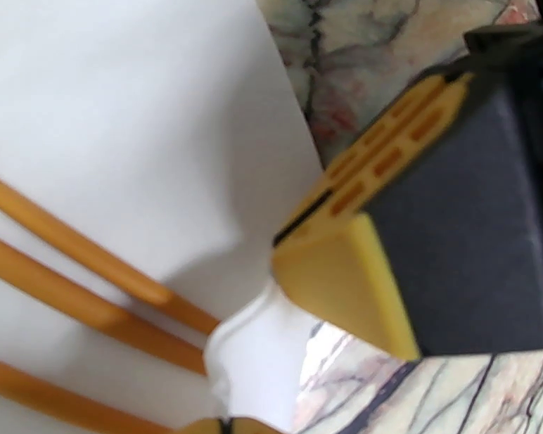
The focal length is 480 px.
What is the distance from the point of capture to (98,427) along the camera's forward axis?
0.345 ft

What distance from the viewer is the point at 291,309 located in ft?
0.410

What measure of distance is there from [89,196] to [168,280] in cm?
3.0

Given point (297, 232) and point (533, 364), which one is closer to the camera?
point (297, 232)

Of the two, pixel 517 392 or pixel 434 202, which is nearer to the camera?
pixel 434 202

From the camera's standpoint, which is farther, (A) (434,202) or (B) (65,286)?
(B) (65,286)

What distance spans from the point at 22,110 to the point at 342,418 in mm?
132

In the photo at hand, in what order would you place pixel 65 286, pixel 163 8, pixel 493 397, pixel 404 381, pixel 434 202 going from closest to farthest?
1. pixel 434 202
2. pixel 65 286
3. pixel 163 8
4. pixel 404 381
5. pixel 493 397

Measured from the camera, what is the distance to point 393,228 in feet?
0.273

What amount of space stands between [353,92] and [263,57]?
3.4 cm

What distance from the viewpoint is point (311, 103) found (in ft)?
0.484

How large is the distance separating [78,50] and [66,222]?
0.049 m

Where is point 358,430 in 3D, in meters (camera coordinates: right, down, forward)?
(0.030, 0.070, 0.141)

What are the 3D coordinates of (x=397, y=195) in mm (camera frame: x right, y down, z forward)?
(22, -4, 81)

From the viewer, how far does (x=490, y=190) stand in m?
0.076

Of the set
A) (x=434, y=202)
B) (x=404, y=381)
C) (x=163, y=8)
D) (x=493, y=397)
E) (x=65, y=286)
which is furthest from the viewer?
(x=493, y=397)

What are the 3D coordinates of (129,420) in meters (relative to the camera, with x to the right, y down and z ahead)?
(-0.036, 0.053, 0.110)

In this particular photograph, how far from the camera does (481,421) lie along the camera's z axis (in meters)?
0.168

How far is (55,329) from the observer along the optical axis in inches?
4.21

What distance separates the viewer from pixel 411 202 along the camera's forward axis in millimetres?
81

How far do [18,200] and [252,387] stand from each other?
0.075m

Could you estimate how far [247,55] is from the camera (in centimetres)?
14.0
